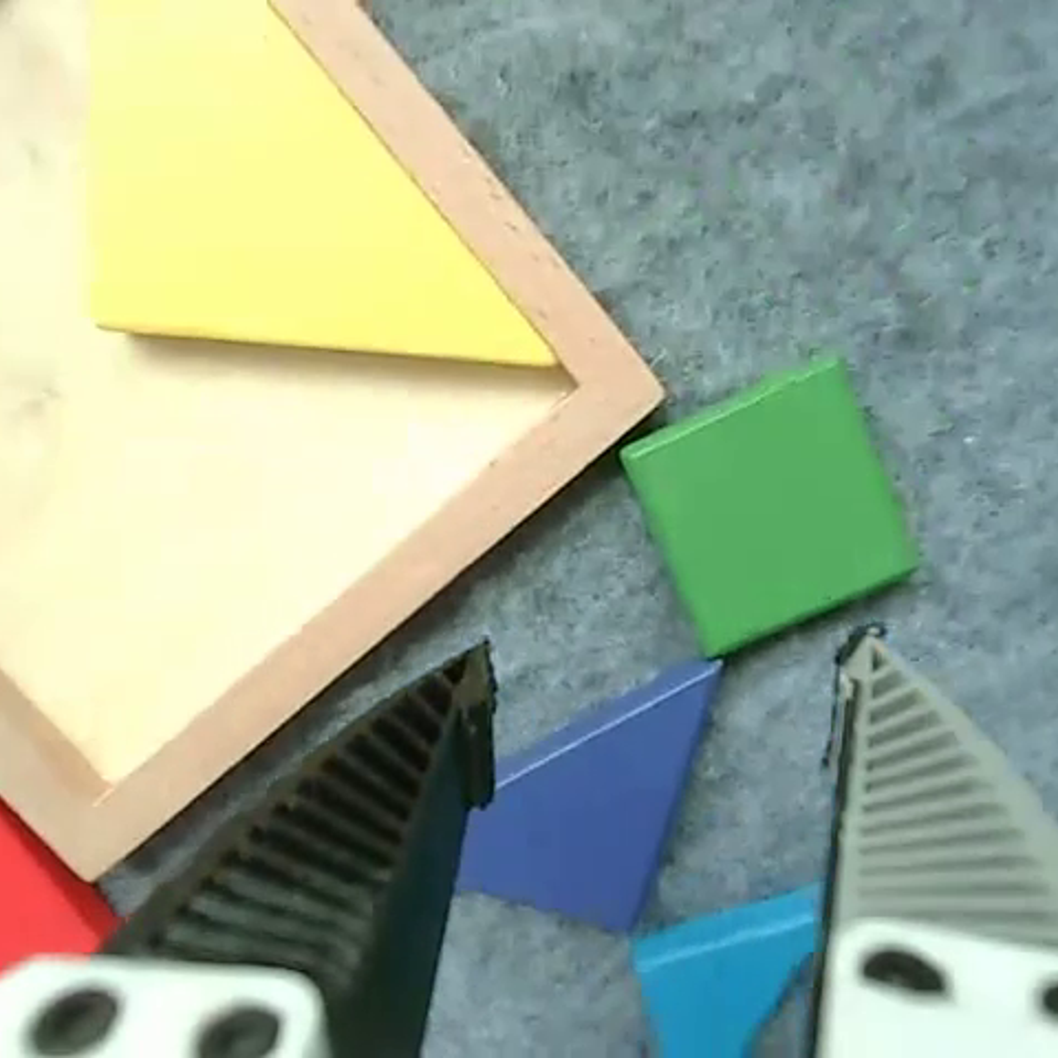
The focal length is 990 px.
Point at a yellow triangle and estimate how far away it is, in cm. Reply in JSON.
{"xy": [252, 214], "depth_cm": 14.3}
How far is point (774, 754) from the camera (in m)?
0.164
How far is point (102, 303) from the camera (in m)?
0.146
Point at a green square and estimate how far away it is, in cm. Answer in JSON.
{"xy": [776, 519], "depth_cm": 14.8}
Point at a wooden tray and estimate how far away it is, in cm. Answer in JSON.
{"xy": [124, 545], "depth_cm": 15.8}
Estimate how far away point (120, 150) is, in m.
0.142
